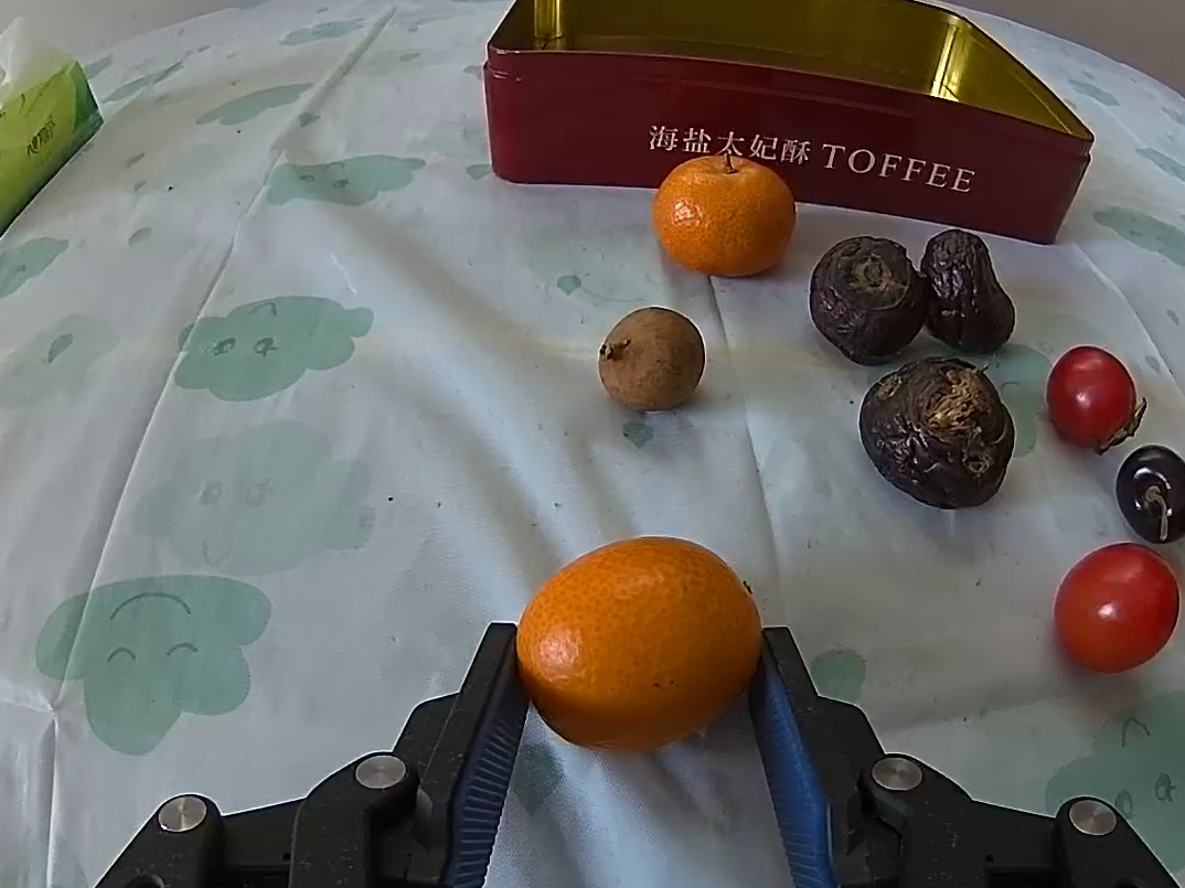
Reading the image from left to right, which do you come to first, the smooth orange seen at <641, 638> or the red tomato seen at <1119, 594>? The smooth orange
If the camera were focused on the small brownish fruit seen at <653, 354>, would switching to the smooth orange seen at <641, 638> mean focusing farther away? No
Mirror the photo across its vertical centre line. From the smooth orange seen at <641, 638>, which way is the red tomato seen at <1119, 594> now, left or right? Left
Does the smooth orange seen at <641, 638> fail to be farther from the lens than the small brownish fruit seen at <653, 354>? Yes
